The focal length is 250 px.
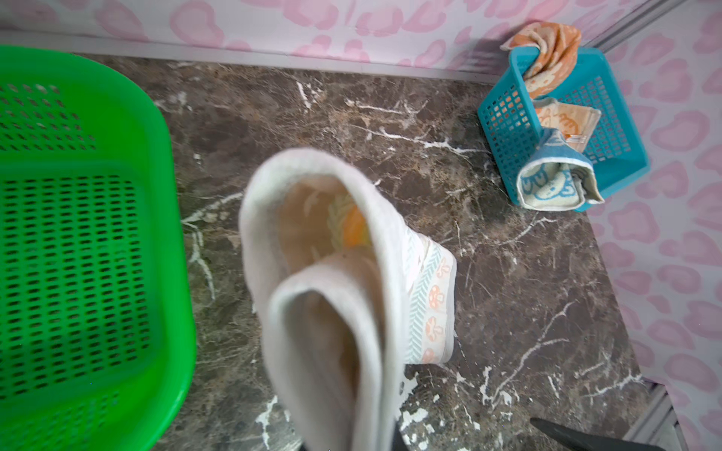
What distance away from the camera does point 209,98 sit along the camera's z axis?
30.7 cm

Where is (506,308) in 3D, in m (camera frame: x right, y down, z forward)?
(0.264, 0.133, 0.430)

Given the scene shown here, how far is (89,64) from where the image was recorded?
18.2 centimetres

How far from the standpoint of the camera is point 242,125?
1.039 ft

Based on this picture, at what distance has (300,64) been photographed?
0.368 meters

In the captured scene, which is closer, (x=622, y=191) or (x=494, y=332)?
(x=494, y=332)

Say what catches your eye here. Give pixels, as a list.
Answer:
- white towel (332,273)

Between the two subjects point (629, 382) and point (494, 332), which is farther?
point (629, 382)

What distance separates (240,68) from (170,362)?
0.321 meters

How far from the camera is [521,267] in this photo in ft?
1.523

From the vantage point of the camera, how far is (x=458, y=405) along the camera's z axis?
0.357 meters

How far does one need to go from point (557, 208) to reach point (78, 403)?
0.572 m

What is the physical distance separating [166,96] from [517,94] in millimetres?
496

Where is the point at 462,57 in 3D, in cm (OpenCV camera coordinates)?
(21.9, -30.7, 49.7)

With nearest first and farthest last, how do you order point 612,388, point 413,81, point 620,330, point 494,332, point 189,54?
point 189,54
point 494,332
point 413,81
point 612,388
point 620,330

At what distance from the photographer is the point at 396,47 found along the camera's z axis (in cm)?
43.0

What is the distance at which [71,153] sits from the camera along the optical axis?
23.2cm

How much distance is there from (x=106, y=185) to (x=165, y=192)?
0.121 meters
